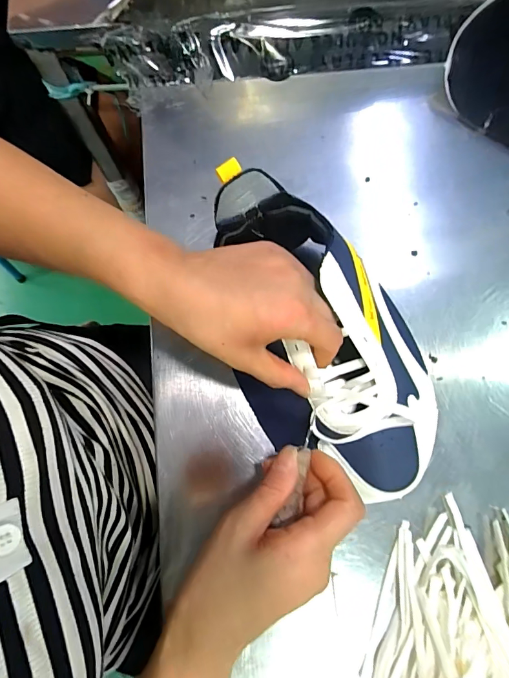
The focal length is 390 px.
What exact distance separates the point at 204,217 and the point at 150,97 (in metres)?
0.14

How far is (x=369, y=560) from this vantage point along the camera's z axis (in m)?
0.30

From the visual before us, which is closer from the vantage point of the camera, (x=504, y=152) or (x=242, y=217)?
(x=242, y=217)

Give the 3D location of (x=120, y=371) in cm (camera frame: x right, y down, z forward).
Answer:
(-14.2, 3.5, 41.0)

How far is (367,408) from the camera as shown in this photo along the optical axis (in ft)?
0.89

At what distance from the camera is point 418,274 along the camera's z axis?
0.34 meters

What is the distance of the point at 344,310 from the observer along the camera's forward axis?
0.858 feet

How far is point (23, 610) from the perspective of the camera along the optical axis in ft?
0.50

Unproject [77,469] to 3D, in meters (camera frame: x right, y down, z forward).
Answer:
(-0.096, 0.071, 0.209)

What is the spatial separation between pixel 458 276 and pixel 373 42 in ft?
0.84

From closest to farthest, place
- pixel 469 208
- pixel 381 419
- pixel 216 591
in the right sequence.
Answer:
pixel 216 591, pixel 381 419, pixel 469 208

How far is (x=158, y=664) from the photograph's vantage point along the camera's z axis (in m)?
0.20

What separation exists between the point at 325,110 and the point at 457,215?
0.537ft

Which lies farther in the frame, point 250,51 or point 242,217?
point 250,51

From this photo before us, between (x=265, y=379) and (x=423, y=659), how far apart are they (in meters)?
0.23

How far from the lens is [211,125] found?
14.85 inches

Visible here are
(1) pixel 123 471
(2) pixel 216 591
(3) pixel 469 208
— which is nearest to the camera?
(2) pixel 216 591

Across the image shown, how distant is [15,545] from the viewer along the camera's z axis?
15.6 cm

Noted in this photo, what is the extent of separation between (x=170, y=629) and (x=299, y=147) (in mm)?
387

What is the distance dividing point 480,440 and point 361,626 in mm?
171

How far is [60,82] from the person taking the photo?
0.45 m

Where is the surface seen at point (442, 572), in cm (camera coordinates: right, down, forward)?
(13.9, 17.3, 28.6)
